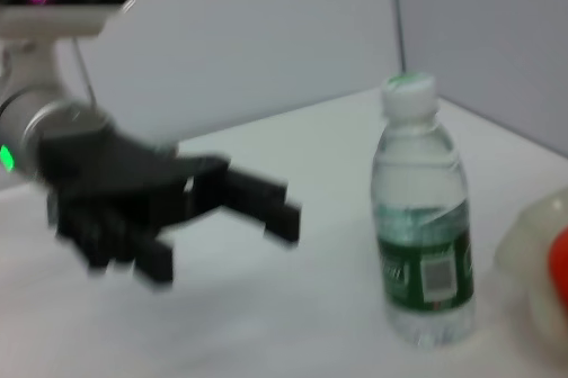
1. Does the bottle seen at column 423, row 223 appear somewhere other than right of the photo's centre?
no
2. Panning which way, left or right, would carry the bottle seen at column 423, row 223 out of view before it ever reaches the centre?
left
